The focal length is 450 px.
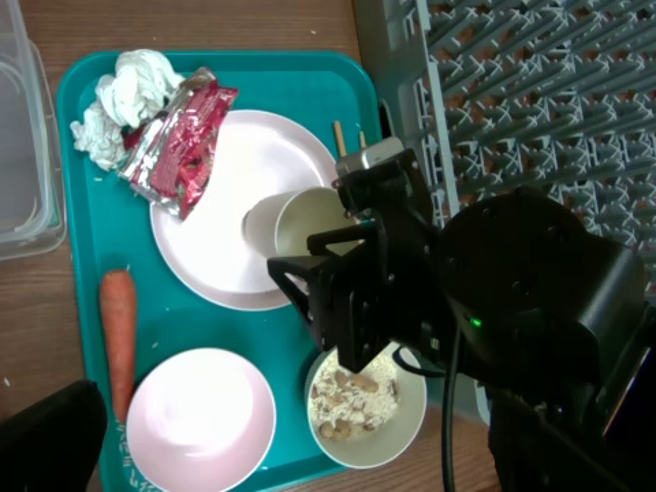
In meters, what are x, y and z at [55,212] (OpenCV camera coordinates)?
(-0.192, -0.024, 0.299)

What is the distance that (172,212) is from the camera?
0.382 metres

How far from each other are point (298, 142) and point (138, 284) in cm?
20.1

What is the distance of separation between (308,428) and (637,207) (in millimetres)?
490

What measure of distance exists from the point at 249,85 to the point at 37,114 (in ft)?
0.671

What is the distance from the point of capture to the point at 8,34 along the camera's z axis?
0.342 meters

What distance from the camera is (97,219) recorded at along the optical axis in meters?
0.377

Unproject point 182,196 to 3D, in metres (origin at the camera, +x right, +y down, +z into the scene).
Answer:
(-0.125, -0.043, 0.374)

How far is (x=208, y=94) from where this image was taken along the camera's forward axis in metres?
0.370

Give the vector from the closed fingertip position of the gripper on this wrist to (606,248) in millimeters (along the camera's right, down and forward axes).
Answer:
(105, -33, 68)

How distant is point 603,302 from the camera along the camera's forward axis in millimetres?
156

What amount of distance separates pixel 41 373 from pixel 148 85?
257 mm

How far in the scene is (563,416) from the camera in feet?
0.639

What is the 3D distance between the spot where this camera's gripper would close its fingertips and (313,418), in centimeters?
34.6

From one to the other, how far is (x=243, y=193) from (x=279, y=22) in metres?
0.184

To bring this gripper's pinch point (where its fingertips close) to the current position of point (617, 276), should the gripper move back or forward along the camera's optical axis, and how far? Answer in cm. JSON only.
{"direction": "forward", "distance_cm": 6.3}

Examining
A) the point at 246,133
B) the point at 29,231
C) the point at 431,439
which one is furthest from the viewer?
the point at 431,439

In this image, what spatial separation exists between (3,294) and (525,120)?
0.559 meters

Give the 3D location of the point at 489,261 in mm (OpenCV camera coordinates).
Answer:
(63, 6, 177)

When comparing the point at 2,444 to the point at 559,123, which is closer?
the point at 2,444

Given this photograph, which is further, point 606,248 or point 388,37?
point 388,37

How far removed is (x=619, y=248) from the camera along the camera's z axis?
16.1cm

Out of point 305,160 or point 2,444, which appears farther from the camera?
point 305,160

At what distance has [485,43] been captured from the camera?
1.704 ft

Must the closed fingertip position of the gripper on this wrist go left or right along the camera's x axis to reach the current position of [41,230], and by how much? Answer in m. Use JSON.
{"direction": "left", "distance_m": 0.180}

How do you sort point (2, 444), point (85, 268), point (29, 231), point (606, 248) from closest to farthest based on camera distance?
point (2, 444) < point (606, 248) < point (29, 231) < point (85, 268)

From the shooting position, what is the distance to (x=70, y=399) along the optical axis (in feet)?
0.260
